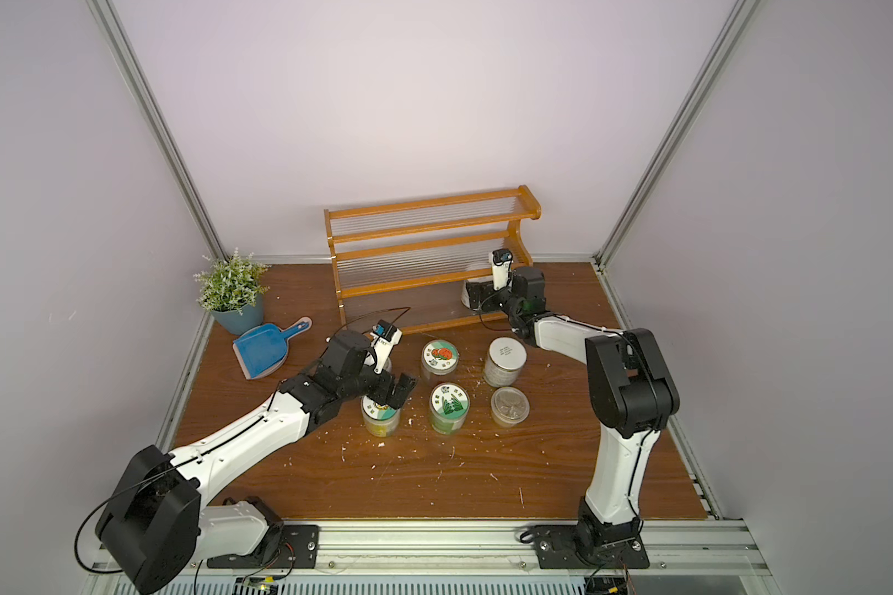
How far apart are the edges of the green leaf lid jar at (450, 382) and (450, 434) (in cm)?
11.2
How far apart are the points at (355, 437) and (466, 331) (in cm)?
40.0
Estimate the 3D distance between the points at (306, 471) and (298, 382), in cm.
32.8
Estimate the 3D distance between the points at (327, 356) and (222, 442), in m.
0.20
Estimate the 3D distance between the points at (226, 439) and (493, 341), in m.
0.62
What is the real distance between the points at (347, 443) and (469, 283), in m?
0.46
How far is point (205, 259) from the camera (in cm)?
99.0
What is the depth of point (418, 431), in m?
0.90
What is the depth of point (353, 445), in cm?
87.6
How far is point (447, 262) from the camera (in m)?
1.01
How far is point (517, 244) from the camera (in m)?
1.04
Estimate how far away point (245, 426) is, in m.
0.51
